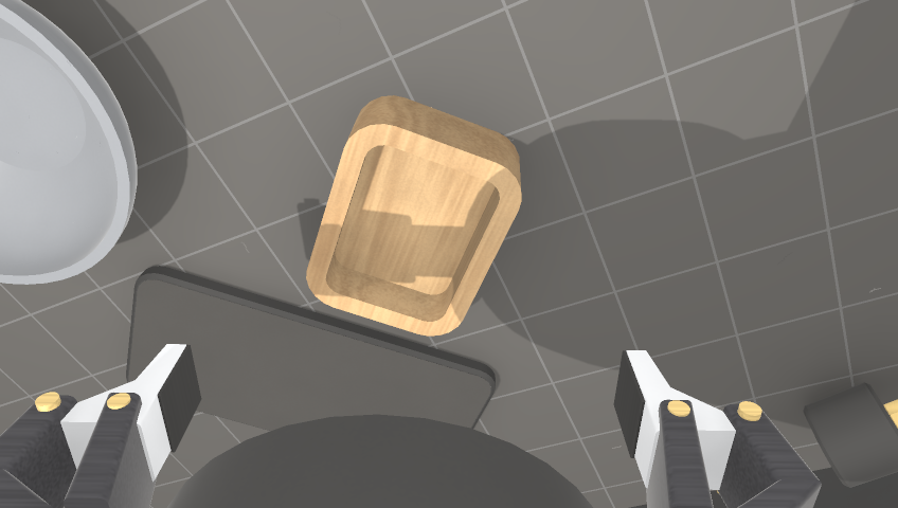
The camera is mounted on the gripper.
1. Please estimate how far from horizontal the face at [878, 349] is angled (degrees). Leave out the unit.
0
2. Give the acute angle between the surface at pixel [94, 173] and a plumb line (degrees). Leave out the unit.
55
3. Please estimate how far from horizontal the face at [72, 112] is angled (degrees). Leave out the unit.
0
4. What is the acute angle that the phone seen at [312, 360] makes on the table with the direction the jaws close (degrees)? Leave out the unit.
19
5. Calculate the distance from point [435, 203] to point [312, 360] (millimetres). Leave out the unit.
96
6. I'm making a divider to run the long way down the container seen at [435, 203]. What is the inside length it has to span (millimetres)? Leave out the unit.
64
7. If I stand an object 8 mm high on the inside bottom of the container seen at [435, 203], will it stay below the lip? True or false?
true
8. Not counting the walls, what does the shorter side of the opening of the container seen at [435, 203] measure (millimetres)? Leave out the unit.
46
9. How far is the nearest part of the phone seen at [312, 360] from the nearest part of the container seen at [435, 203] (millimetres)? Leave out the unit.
24
